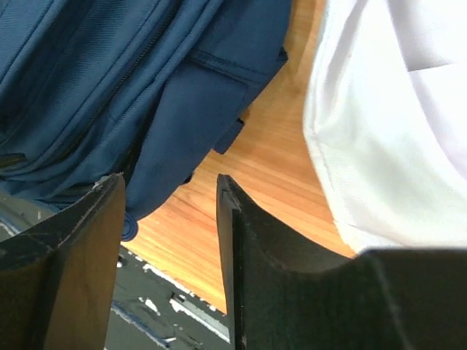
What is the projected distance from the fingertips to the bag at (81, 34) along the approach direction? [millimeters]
78 mm.
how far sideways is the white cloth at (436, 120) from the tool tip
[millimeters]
Right by 109 mm.
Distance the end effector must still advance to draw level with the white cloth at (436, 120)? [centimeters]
2.4 cm.
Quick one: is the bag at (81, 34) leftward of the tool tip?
Yes.
